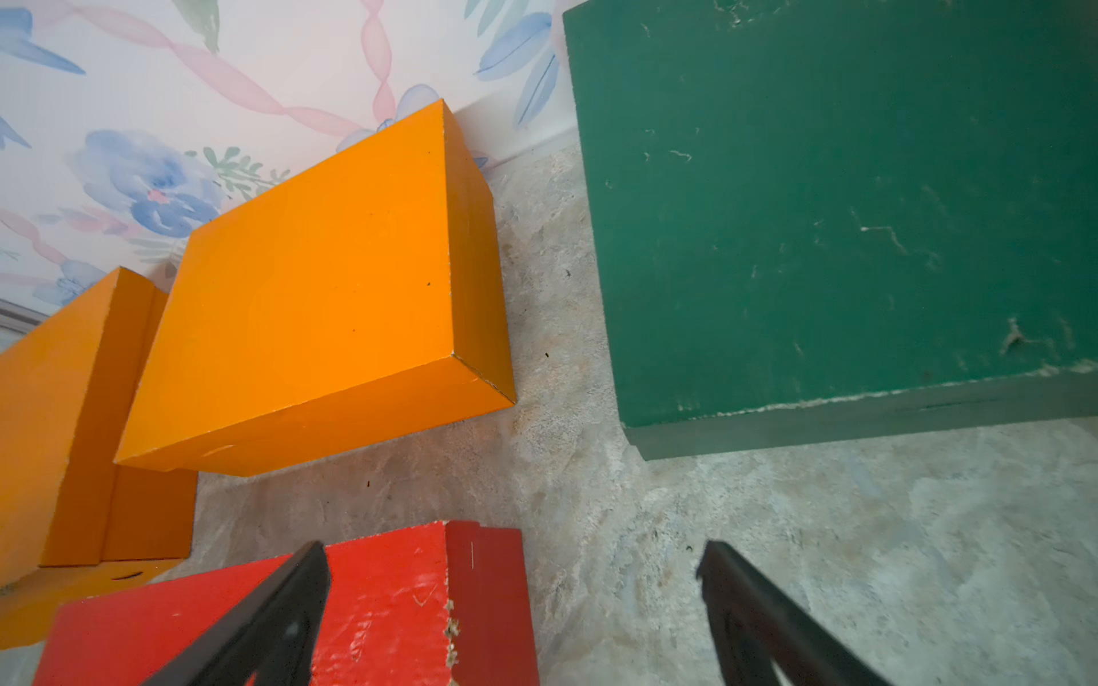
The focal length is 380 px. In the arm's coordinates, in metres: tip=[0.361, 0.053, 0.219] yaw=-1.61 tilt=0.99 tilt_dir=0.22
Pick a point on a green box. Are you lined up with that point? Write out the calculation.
Green box: at (831, 208)
Spot straight below the gripper: (635, 559)
Gap right in the image ~ 0.130 m
Gap up in the image ~ 0.148 m
Image right, in the arm's axes = (cos(yaw), sin(yaw)) = (cos(-1.61), sin(-1.61)) = (-0.039, -0.999)
Image up, in the arm's axes = (-sin(yaw), cos(yaw)) = (0.999, -0.039)
Move = gap right * image right + gap up * image up = 0.130 * (-0.039, -0.999) + 0.148 * (0.999, -0.039) = (0.143, -0.136) m
New position = tip + move = (0.361, 0.053) + (0.143, -0.136) = (0.504, -0.083) m
Distance to move = sqrt(0.143**2 + (-0.136)**2) = 0.197 m
Lined up (within 0.02 m)? 0.197 >= 0.02, so no
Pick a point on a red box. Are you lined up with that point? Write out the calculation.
Red box: at (380, 606)
Spot straight below the gripper: (635, 559)
Gap right in the image ~ -0.115 m
Gap up in the image ~ -0.021 m
Image right, in the arm's axes = (cos(yaw), sin(yaw)) = (cos(-1.61), sin(-1.61)) = (-0.039, -0.999)
Image up, in the arm's axes = (-sin(yaw), cos(yaw)) = (0.999, -0.039)
Move = gap right * image right + gap up * image up = -0.115 * (-0.039, -0.999) + (-0.021) * (0.999, -0.039) = (-0.016, 0.116) m
New position = tip + move = (0.361, 0.053) + (-0.016, 0.116) = (0.345, 0.169) m
Distance to move = sqrt((-0.016)**2 + 0.116**2) = 0.117 m
Lined up (within 0.02 m)? 0.117 >= 0.02, so no
